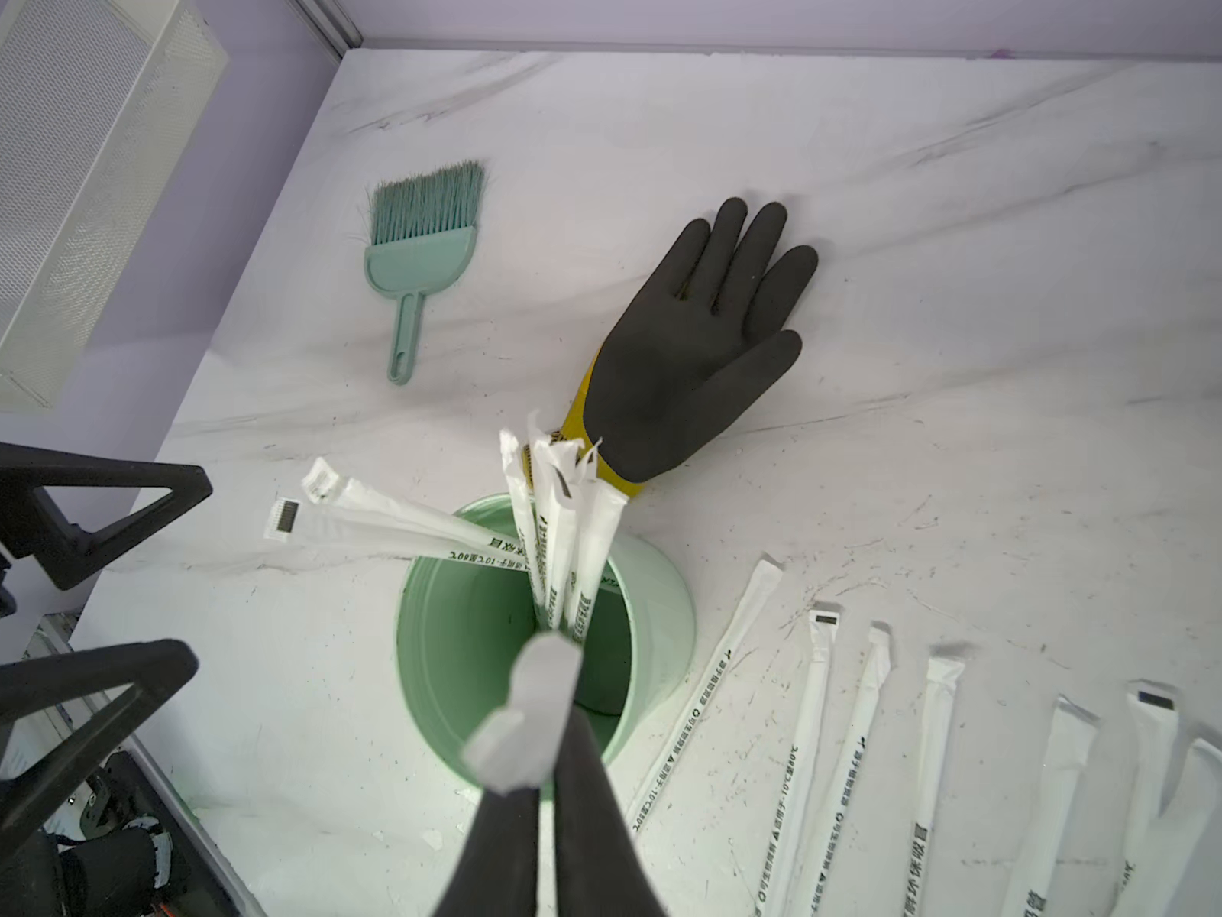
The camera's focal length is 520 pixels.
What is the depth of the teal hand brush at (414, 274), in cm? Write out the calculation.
Actual size ≈ 19.2 cm
Edge pixels: (399, 384), (429, 174)
Size in pixels = √((429 − 399)² + (384 − 174)²) = 212 px
Distance from the camera = focal length × actual size / size in pixels = 520 × 19.2 / 212 = 47.1 cm
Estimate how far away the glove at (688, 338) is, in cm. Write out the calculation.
Actual size ≈ 10.8 cm
Edge pixels: (633, 298), (762, 392)
Size in pixels = √((762 − 633)² + (392 − 298)²) = 160 px
Distance from the camera = focal length × actual size / size in pixels = 520 × 10.8 / 160 = 35.1 cm
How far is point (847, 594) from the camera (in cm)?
28.9
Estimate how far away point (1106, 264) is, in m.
0.277
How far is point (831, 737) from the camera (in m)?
0.277
